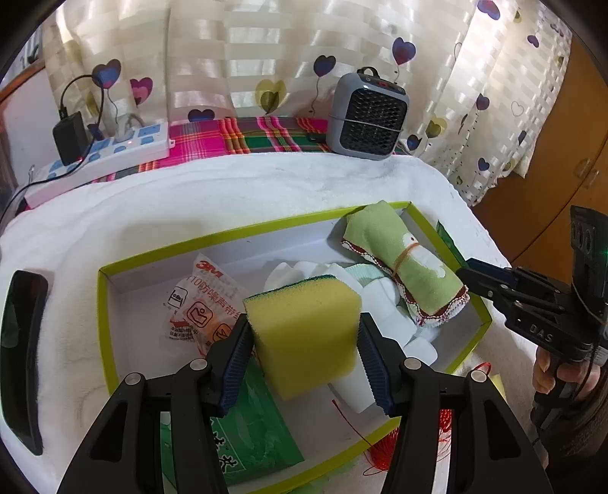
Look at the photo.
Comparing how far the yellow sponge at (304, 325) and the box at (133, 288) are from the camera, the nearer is the yellow sponge.
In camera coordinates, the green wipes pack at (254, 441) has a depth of 9.2 cm.
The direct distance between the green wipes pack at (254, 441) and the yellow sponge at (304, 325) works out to 7.2 cm.
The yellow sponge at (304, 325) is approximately 4.9 cm in width.
